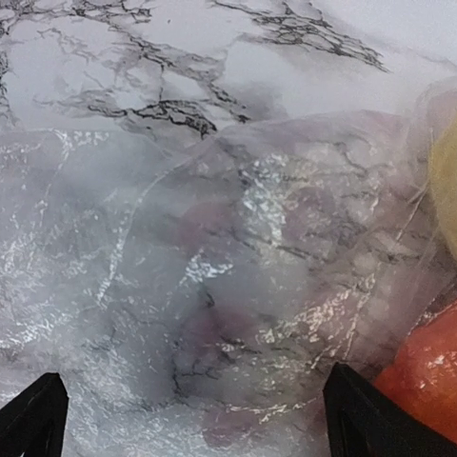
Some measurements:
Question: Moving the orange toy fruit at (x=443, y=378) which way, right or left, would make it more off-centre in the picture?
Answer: right

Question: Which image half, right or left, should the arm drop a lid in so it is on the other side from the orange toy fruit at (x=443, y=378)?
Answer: left

